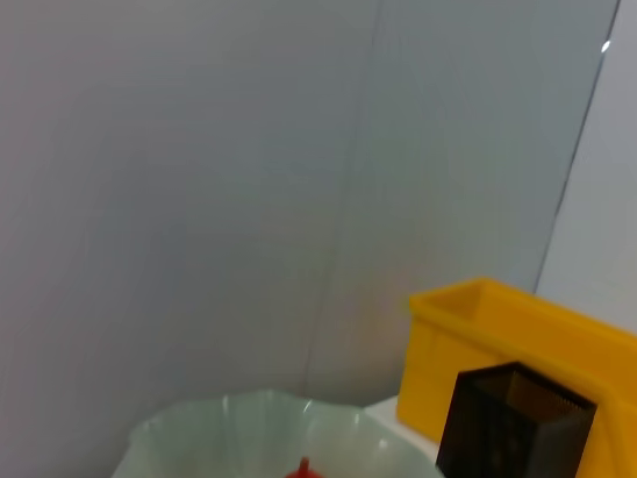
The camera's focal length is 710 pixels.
depth of the spot at (224, 471)
Tell me briefly.
=> Roughly 499 millimetres from the viewpoint.
So how far away from us is the yellow bin at (544, 343) in this picture? Tell me briefly.
=> Around 661 millimetres.
Which is the far one, the fruit plate at (195, 448) or the spot at (566, 51)? Tell me briefly.
=> The spot at (566, 51) is farther.
Say the depth of the spot at (185, 327). Tell me briefly.
=> Around 518 millimetres.
